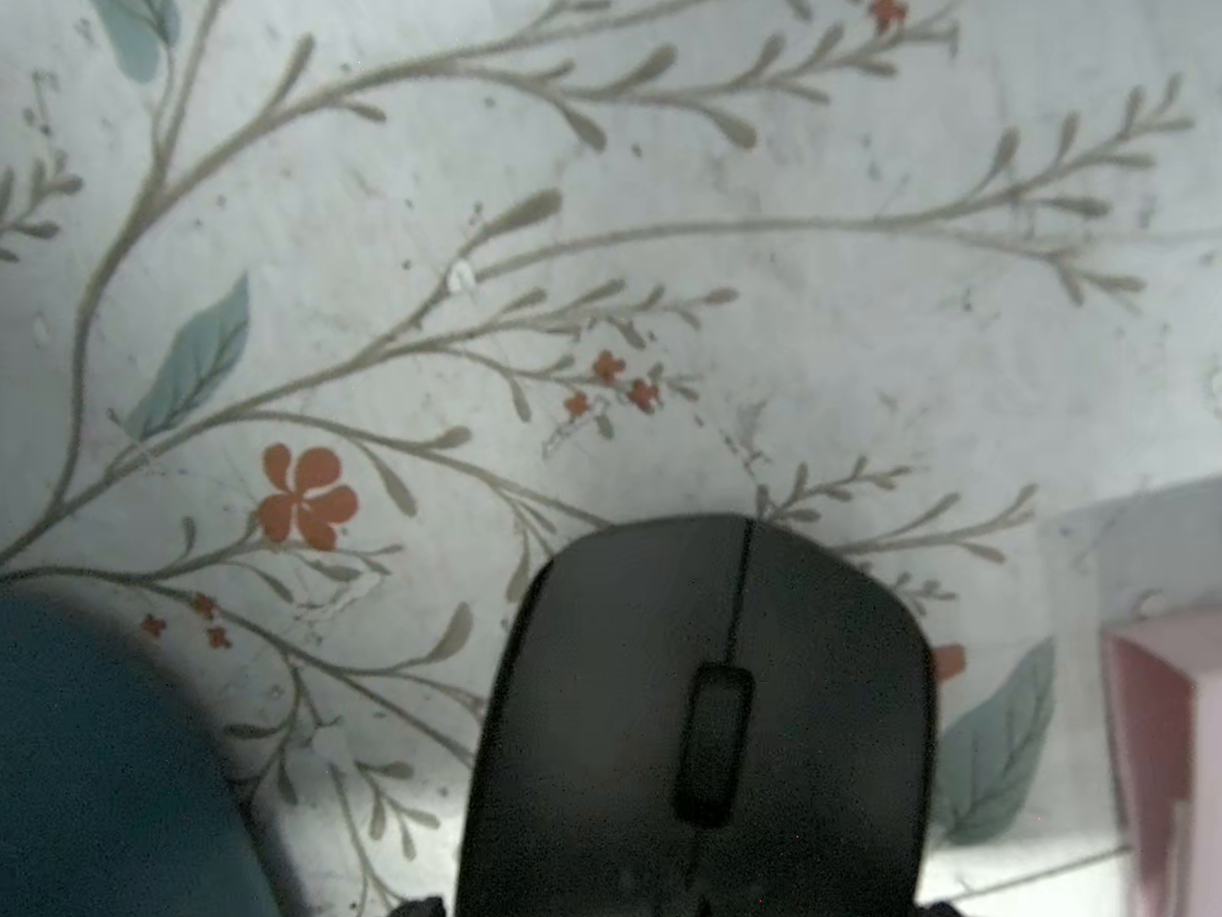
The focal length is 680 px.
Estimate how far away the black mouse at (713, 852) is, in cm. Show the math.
Physical span: about 5.5 cm
Opposite edges: (467, 818), (915, 881)
Span in the image = sqrt((915 - 467)^2 + (881 - 818)^2) = 452 px
Distance = focal length * physical span / span in the image = 680 * 5.5 / 452 = 8.3 cm
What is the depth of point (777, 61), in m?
0.080
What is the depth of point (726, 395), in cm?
9.1
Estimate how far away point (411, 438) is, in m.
0.097
